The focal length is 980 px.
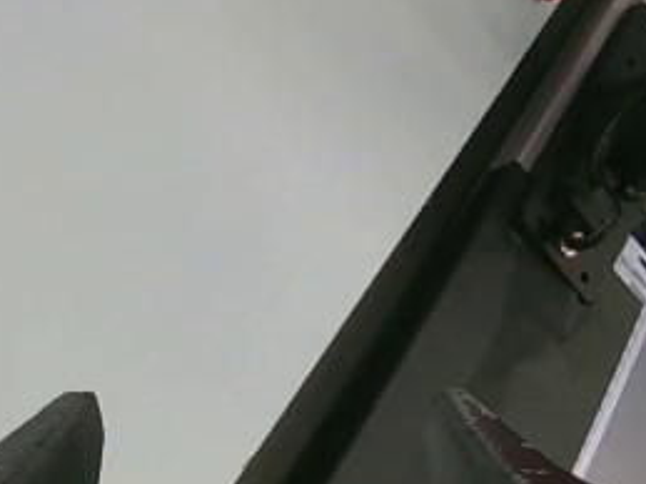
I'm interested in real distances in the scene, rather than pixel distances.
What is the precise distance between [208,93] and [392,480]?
18.3 cm

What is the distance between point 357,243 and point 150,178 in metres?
0.11

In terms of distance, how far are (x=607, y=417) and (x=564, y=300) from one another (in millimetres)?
67

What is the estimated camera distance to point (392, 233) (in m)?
0.46

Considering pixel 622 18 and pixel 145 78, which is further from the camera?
pixel 622 18

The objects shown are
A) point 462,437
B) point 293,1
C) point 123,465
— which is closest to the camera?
point 462,437

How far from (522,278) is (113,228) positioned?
226 millimetres

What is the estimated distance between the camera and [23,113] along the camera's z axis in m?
0.35

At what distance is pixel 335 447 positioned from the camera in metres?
0.41

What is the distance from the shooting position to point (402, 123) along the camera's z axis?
0.47m

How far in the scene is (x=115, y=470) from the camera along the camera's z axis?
1.134 ft

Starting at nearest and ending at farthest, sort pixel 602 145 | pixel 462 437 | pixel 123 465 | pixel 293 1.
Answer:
pixel 462 437, pixel 123 465, pixel 293 1, pixel 602 145

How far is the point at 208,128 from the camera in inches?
15.83

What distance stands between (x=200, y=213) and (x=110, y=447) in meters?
0.10

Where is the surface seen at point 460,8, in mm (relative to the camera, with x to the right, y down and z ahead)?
(71, -120, 518)

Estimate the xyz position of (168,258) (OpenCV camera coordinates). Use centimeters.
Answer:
(-6.0, 0.7, 37.8)

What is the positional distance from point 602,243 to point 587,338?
0.174 ft

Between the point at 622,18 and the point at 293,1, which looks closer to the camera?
the point at 293,1

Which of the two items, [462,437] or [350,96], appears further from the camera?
[350,96]

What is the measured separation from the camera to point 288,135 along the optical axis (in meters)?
0.43

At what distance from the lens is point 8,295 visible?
1.095 ft

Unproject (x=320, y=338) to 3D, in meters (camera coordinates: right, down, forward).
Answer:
(-0.001, 0.041, 0.418)

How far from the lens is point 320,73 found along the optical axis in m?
0.45
